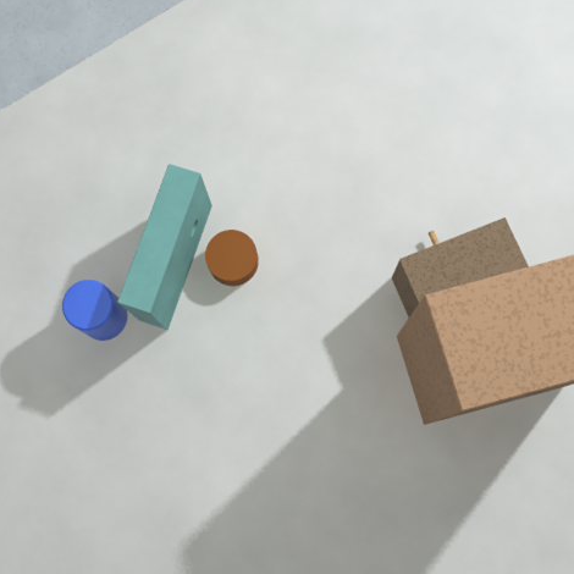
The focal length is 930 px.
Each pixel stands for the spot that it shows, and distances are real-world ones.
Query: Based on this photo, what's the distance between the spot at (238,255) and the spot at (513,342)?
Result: ~256 mm
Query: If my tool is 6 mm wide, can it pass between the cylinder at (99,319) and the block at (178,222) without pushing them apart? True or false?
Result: true
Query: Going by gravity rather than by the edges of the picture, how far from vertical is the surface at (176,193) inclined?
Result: ~90 degrees
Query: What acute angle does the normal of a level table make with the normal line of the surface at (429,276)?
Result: ~0 degrees
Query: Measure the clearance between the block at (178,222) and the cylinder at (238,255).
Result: ~11 mm
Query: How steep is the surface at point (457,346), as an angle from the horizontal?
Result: ~0 degrees
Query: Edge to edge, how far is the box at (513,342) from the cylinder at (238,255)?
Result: ~125 mm
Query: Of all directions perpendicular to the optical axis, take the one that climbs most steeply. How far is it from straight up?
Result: ~79 degrees
